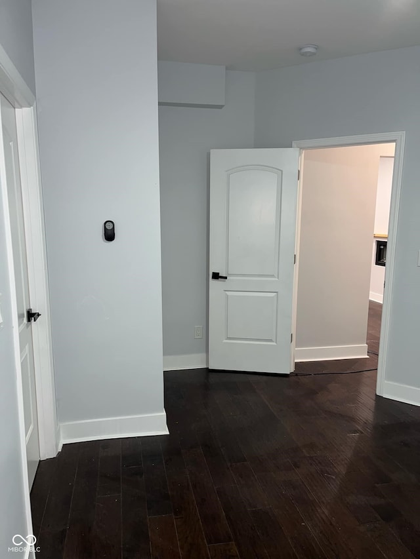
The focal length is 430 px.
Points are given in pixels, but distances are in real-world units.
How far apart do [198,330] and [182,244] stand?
0.83 meters

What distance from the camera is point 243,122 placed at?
12.8 feet

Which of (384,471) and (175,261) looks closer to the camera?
(384,471)

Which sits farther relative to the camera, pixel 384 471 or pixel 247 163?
pixel 247 163

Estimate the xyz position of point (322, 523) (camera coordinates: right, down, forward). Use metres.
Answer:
(0.55, 1.19, 2.08)

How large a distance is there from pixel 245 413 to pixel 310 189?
2.11 meters

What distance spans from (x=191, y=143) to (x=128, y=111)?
4.26 ft

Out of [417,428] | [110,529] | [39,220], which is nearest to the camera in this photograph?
[110,529]

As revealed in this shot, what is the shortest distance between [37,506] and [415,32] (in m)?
3.68

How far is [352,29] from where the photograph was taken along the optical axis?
2854 mm

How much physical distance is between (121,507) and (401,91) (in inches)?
131

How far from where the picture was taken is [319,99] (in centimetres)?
353

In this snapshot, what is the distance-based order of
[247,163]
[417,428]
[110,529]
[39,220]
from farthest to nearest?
[247,163] → [417,428] → [39,220] → [110,529]

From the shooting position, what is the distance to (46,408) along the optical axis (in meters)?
2.59

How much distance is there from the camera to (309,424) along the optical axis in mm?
3018

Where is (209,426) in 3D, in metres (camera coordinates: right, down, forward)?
(-0.01, 1.03, 2.97)

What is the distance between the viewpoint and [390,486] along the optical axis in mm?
2363

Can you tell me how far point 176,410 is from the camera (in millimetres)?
3209

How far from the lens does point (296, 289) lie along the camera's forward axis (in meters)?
3.86

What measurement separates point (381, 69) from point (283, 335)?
2266 millimetres

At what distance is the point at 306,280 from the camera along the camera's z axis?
411 cm

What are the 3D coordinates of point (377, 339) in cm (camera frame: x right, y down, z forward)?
(199, 72, 508)

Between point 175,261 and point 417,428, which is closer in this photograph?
point 417,428
